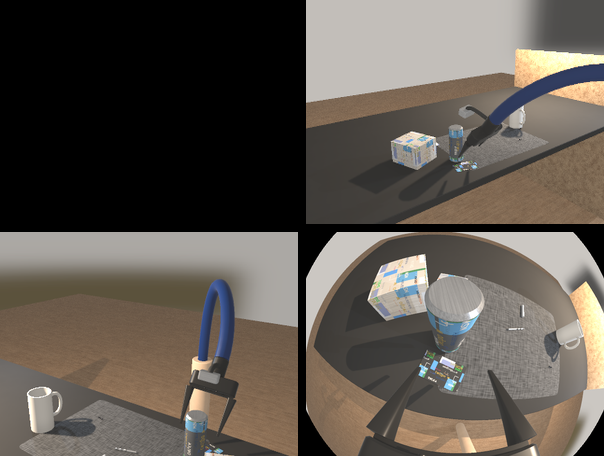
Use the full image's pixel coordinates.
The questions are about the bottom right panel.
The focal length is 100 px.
[INFO] dist the mug at column 565, row 334 to the can at column 452, row 310: 43 centimetres
[INFO] nearest to cam (the mug at column 565, row 334|the box at column 400, row 288): the box
[INFO] the can at column 452, row 310 distance to camera: 7 centimetres
[INFO] camera-to-card at column 441, row 371 distance: 19 centimetres
